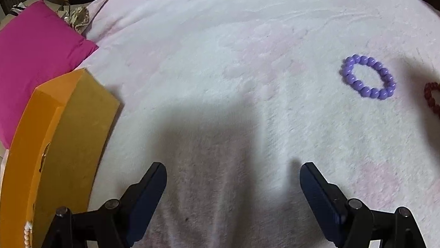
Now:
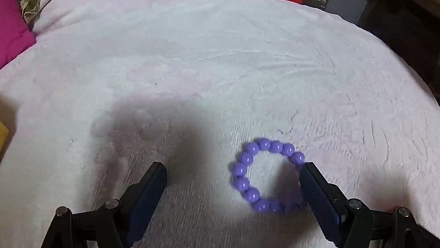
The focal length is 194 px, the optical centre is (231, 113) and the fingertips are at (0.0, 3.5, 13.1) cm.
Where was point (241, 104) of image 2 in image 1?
[332, 40]
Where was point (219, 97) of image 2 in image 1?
[316, 38]
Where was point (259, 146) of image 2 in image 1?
[353, 59]
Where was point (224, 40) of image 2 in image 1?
[294, 5]
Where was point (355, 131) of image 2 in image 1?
[407, 52]
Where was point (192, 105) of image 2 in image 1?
[302, 44]
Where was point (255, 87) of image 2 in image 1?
[337, 30]
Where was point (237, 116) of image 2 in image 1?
[334, 47]
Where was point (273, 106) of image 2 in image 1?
[352, 40]
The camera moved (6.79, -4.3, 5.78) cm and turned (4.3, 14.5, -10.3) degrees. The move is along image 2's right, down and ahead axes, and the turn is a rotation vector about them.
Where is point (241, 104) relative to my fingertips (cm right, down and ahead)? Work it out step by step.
Same point in image 1: (332, 40)
Lens distortion: too large to triangulate
Depth by eye ≈ 16.1 cm
Right of the camera = (x - centre x) × depth / focal length = (241 - 231) × 16.1 / 194 = 0.8 cm
Down from the camera = (y - centre y) × depth / focal length = (104 - 113) × 16.1 / 194 = -0.7 cm
Offset = (right, down, depth) - fingertips = (0.8, -0.7, 16.1) - (0.0, 3.5, 13.1) = (0.8, -4.2, 3.0) cm
If I closed now, would that point be between the fingertips? no
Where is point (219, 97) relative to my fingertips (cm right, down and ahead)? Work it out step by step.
Same point in image 1: (316, 38)
Lens distortion: too large to triangulate
Depth by eye ≈ 16.3 cm
Right of the camera = (x - centre x) × depth / focal length = (219 - 231) × 16.3 / 194 = -1.0 cm
Down from the camera = (y - centre y) × depth / focal length = (97 - 113) × 16.3 / 194 = -1.3 cm
Offset = (right, down, depth) - fingertips = (-1.0, -1.3, 16.3) - (0.0, 3.5, 13.1) = (-1.0, -4.8, 3.2) cm
If I closed now, would that point be between the fingertips? no
